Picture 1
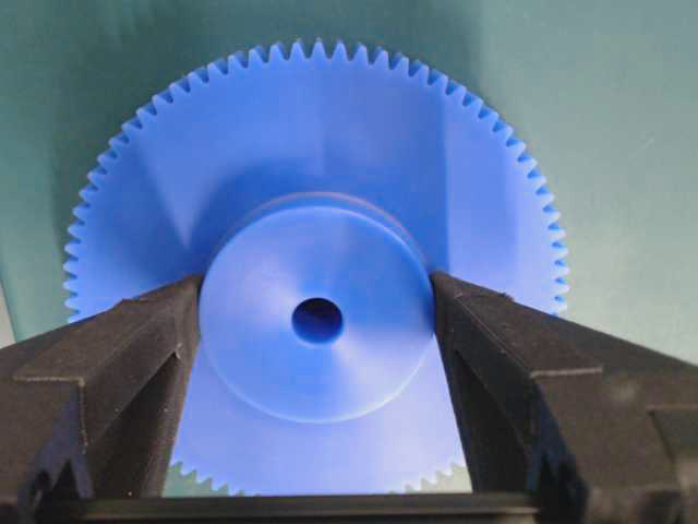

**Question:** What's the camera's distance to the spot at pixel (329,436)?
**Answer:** Roughly 185 mm.

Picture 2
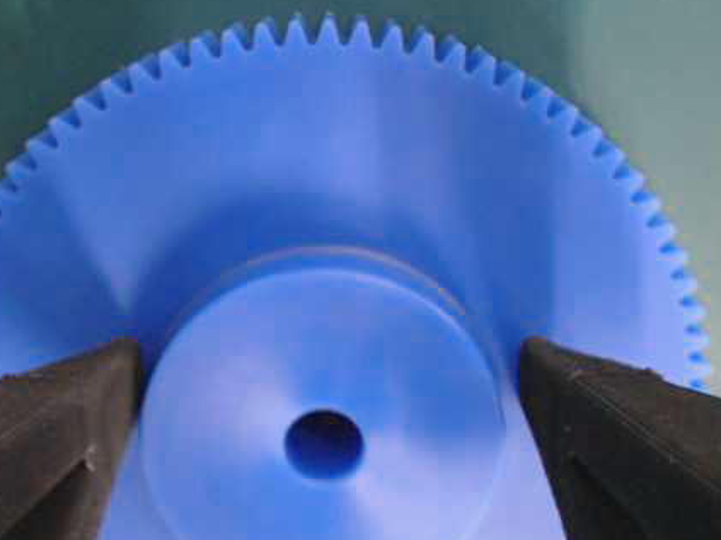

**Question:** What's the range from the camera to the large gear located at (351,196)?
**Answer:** Roughly 167 mm.

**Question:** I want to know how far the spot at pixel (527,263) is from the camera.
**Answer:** Roughly 171 mm.

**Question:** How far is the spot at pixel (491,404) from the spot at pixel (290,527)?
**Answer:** Roughly 37 mm.

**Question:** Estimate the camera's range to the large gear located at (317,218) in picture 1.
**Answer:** Roughly 157 mm.

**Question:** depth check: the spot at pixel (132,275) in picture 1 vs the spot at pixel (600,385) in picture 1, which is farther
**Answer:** The spot at pixel (132,275) in picture 1.

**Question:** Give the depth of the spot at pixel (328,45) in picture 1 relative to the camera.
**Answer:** Roughly 165 mm.

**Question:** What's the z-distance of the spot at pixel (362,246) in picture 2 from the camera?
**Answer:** Roughly 169 mm.

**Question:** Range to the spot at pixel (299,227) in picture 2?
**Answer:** Roughly 168 mm.

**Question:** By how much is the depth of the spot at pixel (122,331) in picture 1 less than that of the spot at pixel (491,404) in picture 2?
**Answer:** 46 mm.

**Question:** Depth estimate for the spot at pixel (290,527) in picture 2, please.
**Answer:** Roughly 170 mm.

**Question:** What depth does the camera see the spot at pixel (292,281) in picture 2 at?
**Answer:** Roughly 161 mm.

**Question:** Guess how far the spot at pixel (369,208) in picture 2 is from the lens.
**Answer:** Roughly 168 mm.

